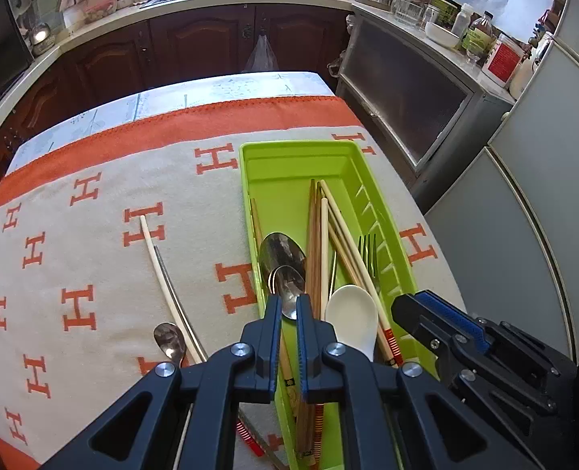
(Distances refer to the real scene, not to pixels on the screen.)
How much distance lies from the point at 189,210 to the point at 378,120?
70.7cm

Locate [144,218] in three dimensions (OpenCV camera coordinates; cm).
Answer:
(-14.1, -1.6, 21.1)

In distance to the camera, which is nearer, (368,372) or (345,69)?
(368,372)

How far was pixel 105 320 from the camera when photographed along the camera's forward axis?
16.5 cm

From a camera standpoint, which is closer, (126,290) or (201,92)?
(126,290)

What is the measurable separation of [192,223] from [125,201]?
8.9cm

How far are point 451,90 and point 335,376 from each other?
2.118 ft

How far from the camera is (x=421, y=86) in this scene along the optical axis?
510mm

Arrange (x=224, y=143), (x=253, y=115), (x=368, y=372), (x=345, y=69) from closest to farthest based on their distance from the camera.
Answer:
1. (x=368, y=372)
2. (x=224, y=143)
3. (x=253, y=115)
4. (x=345, y=69)

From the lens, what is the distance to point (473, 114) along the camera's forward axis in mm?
394

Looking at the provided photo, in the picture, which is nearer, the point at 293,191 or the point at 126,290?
the point at 126,290

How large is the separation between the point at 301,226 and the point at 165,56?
84.2cm

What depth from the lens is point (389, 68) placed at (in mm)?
594

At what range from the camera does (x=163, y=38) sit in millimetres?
546

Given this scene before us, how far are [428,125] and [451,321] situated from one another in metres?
0.62

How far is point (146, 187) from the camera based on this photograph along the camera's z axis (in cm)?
23.2

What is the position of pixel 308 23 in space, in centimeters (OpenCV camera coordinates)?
(6.7, -77.0, 65.7)

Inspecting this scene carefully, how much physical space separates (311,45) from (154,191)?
885 mm

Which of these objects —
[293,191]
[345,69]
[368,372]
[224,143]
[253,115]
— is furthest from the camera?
[345,69]

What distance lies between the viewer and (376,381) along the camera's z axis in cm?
6.3

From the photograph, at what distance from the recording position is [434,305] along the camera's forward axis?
0.12m

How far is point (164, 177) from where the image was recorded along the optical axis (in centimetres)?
24.0

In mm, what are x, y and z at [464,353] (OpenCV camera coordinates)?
(72, 49, 75)
